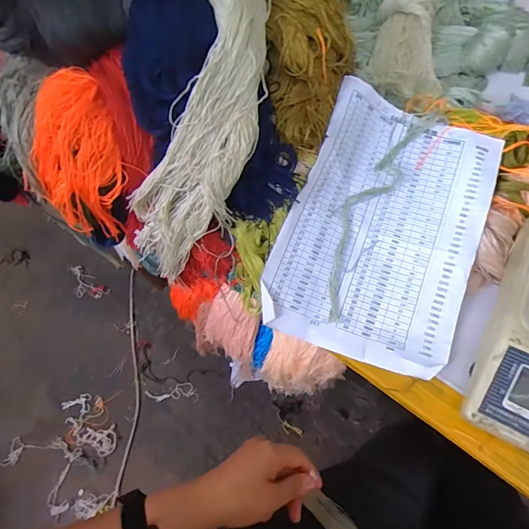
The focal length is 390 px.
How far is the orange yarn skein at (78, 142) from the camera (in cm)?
41.1
